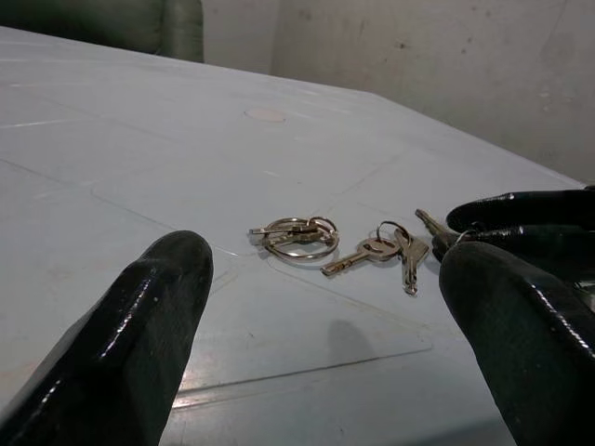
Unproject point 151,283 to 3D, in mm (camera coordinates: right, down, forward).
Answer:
(-29, 12, 70)

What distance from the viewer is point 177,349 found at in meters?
0.078

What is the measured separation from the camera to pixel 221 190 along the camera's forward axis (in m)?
0.249

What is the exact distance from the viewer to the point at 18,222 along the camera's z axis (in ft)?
0.572

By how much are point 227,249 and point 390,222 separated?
4.55 inches

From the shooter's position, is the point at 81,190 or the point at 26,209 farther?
the point at 81,190

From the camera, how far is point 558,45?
2.372 feet

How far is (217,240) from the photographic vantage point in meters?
0.196

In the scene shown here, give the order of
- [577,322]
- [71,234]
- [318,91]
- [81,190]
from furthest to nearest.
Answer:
[318,91] → [81,190] → [71,234] → [577,322]

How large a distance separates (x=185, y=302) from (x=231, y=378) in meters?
0.057

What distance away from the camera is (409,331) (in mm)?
165

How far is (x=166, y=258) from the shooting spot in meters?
0.079

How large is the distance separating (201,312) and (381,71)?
1.082 metres

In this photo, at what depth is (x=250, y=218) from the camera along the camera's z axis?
22.3cm

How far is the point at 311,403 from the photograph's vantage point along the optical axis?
0.123 meters

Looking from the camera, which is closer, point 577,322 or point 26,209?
point 577,322

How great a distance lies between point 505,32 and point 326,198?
2.491 ft

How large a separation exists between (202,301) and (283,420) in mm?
50

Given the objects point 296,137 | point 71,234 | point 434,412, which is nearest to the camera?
point 434,412

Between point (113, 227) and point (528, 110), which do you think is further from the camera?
point (528, 110)

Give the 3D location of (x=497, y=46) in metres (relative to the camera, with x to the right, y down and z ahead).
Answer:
(0.407, -0.371, 0.802)

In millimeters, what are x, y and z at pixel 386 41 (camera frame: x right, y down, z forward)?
(220, -494, 1035)

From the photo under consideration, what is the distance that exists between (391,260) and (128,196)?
156 mm
